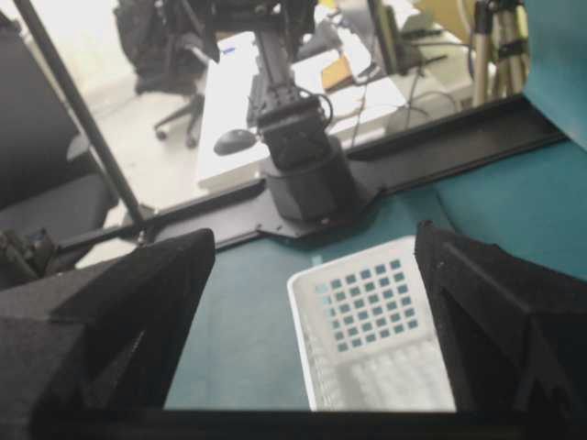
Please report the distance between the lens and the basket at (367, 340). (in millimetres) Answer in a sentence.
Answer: The basket at (367, 340) sits 606 mm from the camera.
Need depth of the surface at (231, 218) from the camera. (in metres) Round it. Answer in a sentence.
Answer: The surface at (231, 218) lies at roughly 0.92 m from the camera.
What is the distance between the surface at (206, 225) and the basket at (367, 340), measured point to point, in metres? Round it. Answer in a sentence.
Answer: In the real scene, the surface at (206, 225) and the basket at (367, 340) are separated by 0.40 m, point to point.
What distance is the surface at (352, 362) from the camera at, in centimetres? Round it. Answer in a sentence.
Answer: The z-distance from the camera to the surface at (352, 362) is 60 cm.
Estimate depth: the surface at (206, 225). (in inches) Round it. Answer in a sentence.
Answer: In camera coordinates, the surface at (206, 225) has a depth of 36 in.
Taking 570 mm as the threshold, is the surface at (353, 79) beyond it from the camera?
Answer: yep
